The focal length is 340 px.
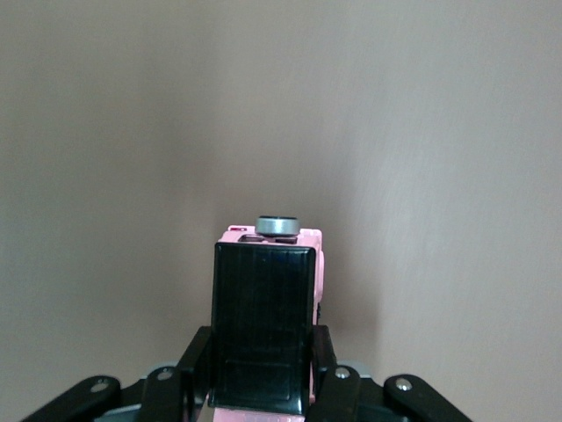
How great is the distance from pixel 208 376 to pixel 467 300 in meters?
0.135

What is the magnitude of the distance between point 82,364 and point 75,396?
13.2 centimetres

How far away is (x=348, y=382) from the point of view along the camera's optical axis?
11.1 centimetres

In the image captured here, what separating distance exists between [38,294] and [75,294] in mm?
26

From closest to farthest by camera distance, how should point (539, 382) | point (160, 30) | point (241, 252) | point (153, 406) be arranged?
point (153, 406)
point (241, 252)
point (539, 382)
point (160, 30)

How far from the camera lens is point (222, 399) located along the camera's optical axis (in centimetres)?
14.1

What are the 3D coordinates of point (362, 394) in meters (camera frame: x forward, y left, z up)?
(0.111, -0.026, -0.059)

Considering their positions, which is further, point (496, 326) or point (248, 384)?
point (496, 326)

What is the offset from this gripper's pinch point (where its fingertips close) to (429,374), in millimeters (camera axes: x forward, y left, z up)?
(16, -88, -23)

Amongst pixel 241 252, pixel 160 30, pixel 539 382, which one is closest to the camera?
pixel 241 252

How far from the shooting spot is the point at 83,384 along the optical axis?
109 millimetres

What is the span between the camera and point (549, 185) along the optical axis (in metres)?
0.171

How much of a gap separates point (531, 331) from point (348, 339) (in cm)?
9.4

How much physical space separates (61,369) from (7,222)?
3.94 inches

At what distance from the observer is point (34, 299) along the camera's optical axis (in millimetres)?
218

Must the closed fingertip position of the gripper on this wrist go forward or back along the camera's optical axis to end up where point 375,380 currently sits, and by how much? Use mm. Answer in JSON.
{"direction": "forward", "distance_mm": 24}

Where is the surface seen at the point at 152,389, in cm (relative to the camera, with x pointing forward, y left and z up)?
(10.8, 4.2, -5.6)

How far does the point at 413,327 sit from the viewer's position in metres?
0.180

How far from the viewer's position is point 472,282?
0.579 feet

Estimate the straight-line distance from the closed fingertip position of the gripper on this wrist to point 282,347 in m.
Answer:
0.025

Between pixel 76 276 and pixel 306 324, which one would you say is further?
pixel 76 276

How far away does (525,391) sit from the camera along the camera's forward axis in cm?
17.5

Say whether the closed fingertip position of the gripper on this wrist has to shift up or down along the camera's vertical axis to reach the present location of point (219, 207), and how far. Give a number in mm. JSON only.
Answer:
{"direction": "up", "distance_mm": 67}

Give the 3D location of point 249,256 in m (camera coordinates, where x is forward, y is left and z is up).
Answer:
(0.141, 0.014, -0.017)

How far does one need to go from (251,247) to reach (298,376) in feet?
0.184

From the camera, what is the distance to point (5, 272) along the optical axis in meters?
0.219

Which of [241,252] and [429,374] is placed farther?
[429,374]
